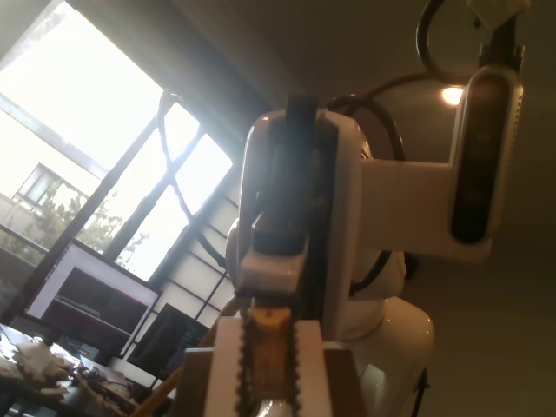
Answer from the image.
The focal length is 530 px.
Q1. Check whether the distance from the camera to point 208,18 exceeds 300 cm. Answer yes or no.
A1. no

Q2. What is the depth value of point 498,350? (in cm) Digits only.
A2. 298

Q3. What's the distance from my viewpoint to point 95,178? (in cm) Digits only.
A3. 295

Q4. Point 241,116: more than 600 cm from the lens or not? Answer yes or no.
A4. no

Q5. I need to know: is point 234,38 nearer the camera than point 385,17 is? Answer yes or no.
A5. no

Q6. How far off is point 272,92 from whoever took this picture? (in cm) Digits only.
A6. 287

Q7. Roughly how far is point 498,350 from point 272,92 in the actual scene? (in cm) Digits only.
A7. 190

